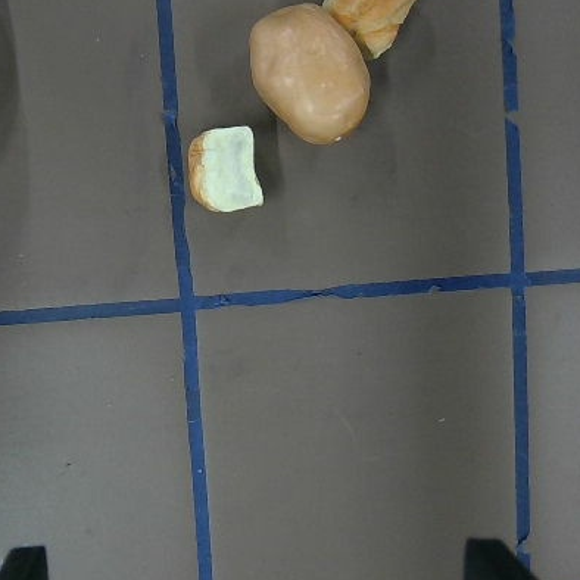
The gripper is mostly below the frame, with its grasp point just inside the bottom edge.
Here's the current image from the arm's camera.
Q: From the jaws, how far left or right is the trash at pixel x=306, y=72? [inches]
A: right: 2.0 in
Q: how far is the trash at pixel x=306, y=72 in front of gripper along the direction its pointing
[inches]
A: 10.9 in
